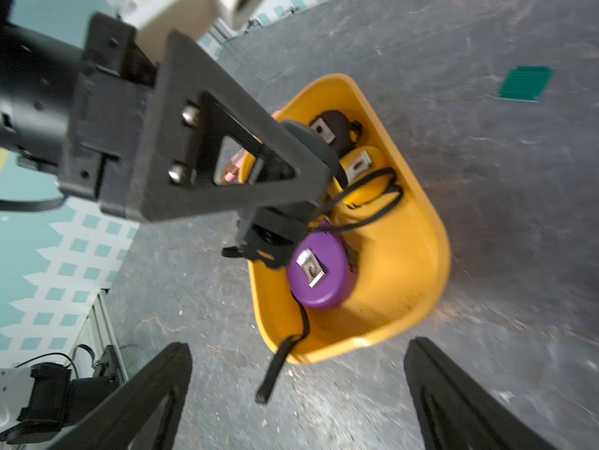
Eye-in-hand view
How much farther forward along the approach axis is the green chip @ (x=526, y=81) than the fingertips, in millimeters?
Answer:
Estimated 174 mm.
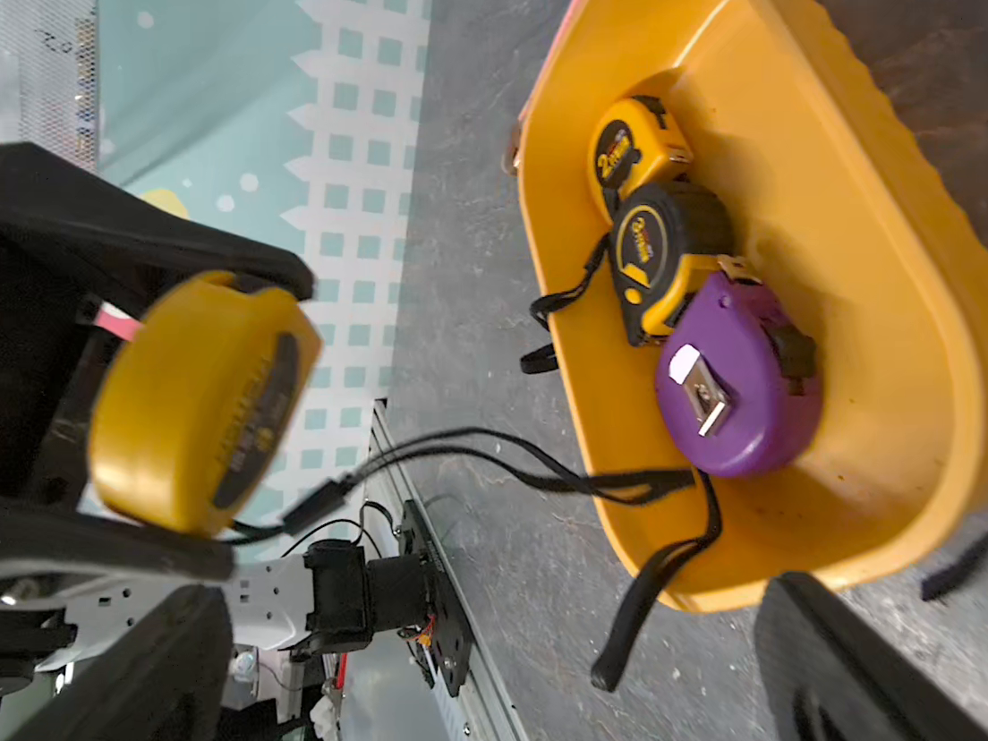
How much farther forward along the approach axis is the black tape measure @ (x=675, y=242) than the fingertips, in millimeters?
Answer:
Estimated 188 mm.
